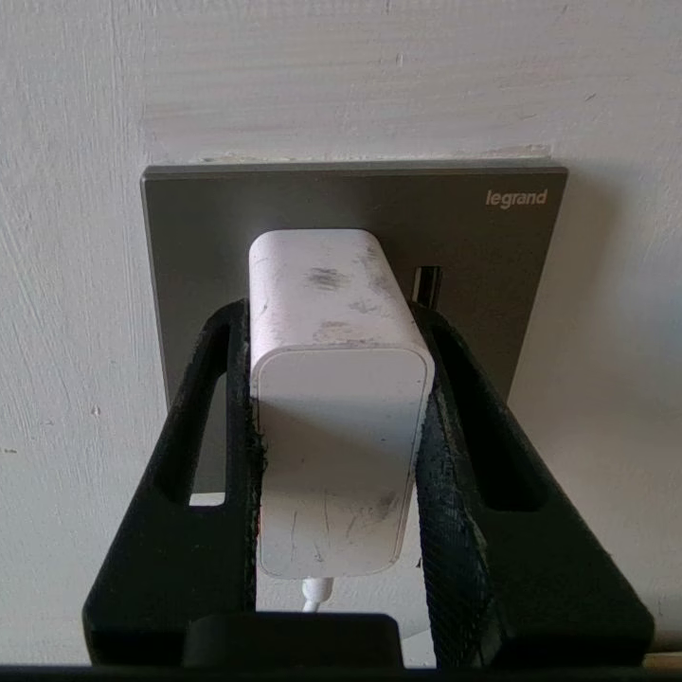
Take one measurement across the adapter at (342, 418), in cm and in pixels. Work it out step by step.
Real span ≈ 7.0 cm
Edges: (339, 229), (345, 577)
Span in the image = √((345 − 339)² + (577 − 229)²) = 348 px
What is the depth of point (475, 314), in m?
0.141
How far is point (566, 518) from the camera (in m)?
0.077
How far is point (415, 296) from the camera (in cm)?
13.8
